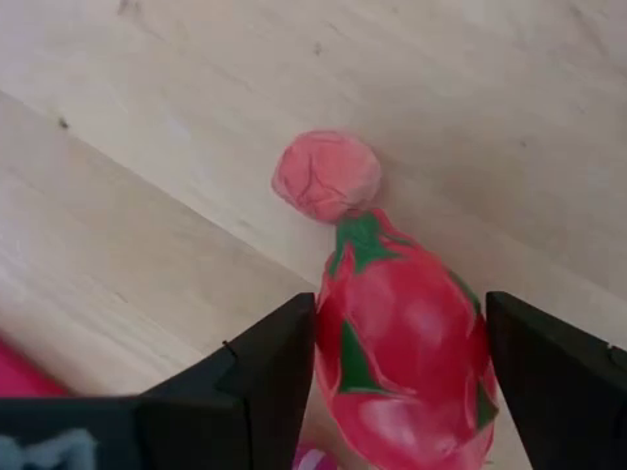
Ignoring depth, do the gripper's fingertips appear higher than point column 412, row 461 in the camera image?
Yes
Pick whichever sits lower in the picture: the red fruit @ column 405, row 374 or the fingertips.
The red fruit @ column 405, row 374
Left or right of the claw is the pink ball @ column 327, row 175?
Left
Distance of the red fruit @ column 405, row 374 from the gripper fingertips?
0.8 in
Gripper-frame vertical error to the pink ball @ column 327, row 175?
1.2 in up
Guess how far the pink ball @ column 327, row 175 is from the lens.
4.4 in
